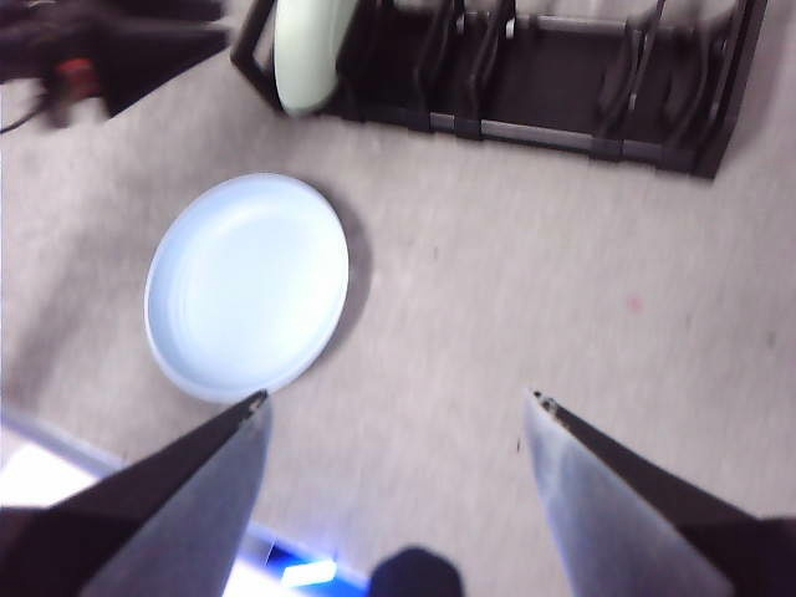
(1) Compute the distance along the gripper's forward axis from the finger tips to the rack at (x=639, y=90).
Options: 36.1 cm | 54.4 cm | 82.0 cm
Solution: 36.1 cm
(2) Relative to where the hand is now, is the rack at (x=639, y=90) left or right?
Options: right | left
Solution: right
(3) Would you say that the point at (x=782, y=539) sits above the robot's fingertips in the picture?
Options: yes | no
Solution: no
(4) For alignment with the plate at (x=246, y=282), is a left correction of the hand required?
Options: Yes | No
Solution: Yes
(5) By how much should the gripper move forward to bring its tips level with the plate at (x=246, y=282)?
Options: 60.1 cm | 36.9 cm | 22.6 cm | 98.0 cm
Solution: 36.9 cm
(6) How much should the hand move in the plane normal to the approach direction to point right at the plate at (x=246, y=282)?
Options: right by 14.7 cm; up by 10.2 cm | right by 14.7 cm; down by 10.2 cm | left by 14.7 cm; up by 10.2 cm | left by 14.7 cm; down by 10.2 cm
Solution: left by 14.7 cm; down by 10.2 cm
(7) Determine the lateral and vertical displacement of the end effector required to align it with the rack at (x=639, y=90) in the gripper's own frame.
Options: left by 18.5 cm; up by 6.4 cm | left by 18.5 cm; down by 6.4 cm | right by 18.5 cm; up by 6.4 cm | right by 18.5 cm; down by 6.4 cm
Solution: right by 18.5 cm; up by 6.4 cm
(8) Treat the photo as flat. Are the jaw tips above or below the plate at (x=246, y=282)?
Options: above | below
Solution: below
